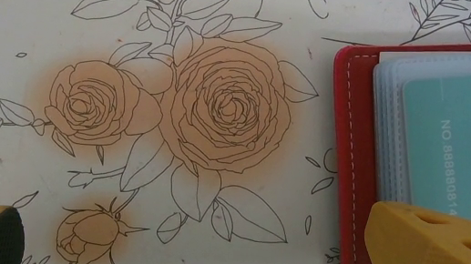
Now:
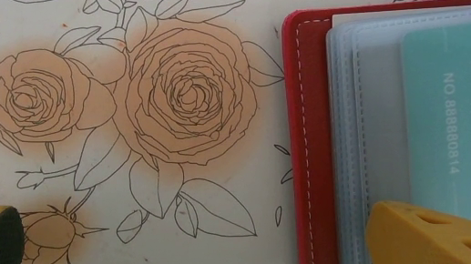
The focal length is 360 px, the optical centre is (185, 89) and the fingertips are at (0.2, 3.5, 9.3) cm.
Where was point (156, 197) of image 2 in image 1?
[195, 200]
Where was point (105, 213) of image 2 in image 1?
[147, 214]
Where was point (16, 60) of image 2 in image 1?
[75, 70]
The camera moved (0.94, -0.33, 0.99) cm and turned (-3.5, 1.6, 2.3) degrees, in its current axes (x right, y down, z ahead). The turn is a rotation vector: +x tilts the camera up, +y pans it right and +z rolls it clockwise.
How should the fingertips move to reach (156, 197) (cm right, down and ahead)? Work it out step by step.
In image 1: (195, 200)
Lens distortion: small
Corrected for the turn = (195, 200) rotated by (3.5, -1.6, -2.3) degrees = (189, 176)
Parallax in x = 189 - 156 = 33 px
Pixels from centre = 189 - 185 = 4 px
Depth = (focal length * move right - pixels from centre * move ahead) / parallax = (360 * 0.94 - 4 * 0.99) / 33 = (338.4 - 3.96) / 33 = 334.44 / 33 = 10.1 cm
Right of the camera = (x - centre x) * depth / focal length = (156 - 185) * 10.1 / 360 = -0.8 cm
Down from the camera = (y - centre y) * depth / focal length = (197 - 89) * 10.1 / 360 = 3.0 cm
Offset = (right, down, depth) - fingertips = (-0.8, 3.0, 10.1) - (0.2, 3.5, 9.3) = (-1.0, -0.5, 0.8) cm
Between the fingers? maybe
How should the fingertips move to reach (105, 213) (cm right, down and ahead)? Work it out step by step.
In image 1: (147, 214)
Lens distortion: small
Corrected for the turn = (147, 214) rotated by (3.5, -1.6, -2.3) degrees = (142, 192)
Parallax in x = 142 - 105 = 37 px
Pixels from centre = 142 - 185 = -43 px
Depth = (focal length * move right - pixels from centre * move ahead) / parallax = (360 * 0.94 - (-43) * 0.99) / 37 = (338.4 - (-42.57)) / 37 = 380.97 / 37 = 10.3 cm
Right of the camera = (x - centre x) * depth / focal length = (105 - 185) * 10.3 / 360 = -2.3 cm
Down from the camera = (y - centre y) * depth / focal length = (213 - 89) * 10.3 / 360 = 3.5 cm
Offset = (right, down, depth) - fingertips = (-2.3, 3.5, 10.3) - (0.2, 3.5, 9.3) = (-2.5, 0.0, 1.0) cm
Between the fingers? maybe
